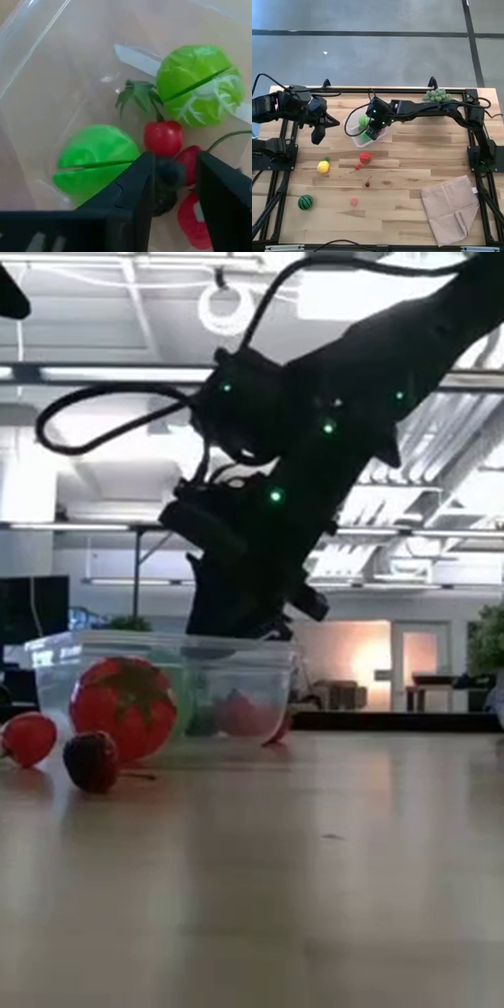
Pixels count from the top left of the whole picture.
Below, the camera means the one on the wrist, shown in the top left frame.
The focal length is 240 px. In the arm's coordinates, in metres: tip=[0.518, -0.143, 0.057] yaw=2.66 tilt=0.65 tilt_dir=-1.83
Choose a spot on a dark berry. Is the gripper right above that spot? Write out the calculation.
Dark berry: at (168, 173)
Going straight down, the gripper lands at: (179, 164)
Error right in the image ≈ -0.007 m
Error up in the image ≈ -0.005 m
Image right, in the arm's axes = (cos(yaw), sin(yaw)) = (cos(2.66), sin(2.66)) = (-0.886, 0.463)
Image up, in the arm's axes = (-sin(yaw), cos(yaw)) = (-0.463, -0.886)
Move = error right × image right + error up × image up = -0.007 × (-0.886, 0.463) + (-0.005) × (-0.463, -0.886) = (0.009, 0.001) m
New position = tip + move = (0.518, -0.143) + (0.009, 0.001) = (0.527, -0.142) m
Distance to move = √(0.009² + 0.001²) = 0.009 m
Lined up (within 0.02 m)? 0.009 < 0.02, so yes
